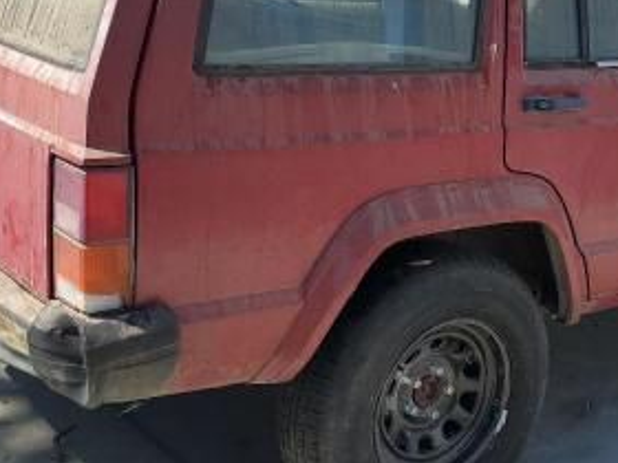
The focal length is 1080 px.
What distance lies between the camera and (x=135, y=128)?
2.47 metres

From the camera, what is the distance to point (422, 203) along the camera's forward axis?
113 inches

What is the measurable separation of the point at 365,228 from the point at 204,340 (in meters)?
0.49

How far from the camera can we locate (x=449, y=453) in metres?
3.21

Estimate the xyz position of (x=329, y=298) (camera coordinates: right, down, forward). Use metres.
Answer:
(0.06, 0.17, 2.77)

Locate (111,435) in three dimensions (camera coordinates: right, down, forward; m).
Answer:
(-0.64, 0.67, 3.74)

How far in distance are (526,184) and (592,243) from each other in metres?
0.38

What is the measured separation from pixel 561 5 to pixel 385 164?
82 cm

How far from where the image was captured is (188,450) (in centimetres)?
363

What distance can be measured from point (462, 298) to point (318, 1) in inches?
35.6

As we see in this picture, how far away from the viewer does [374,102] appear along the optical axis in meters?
2.79

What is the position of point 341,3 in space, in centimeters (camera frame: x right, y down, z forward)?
(8, -61, 284)

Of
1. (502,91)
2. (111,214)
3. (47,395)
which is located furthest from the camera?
(47,395)

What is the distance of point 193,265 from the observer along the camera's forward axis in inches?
103

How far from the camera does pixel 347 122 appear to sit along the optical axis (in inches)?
108

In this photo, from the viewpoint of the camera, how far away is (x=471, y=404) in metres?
3.26

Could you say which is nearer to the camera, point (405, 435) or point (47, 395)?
point (405, 435)

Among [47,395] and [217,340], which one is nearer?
[217,340]

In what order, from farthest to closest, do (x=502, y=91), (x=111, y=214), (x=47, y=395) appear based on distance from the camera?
1. (x=47, y=395)
2. (x=502, y=91)
3. (x=111, y=214)

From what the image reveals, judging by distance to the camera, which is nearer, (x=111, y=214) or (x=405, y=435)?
(x=111, y=214)

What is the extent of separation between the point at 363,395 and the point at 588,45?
4.15 ft

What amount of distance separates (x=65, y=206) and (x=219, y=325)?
461mm

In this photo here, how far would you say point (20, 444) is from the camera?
12.1 feet
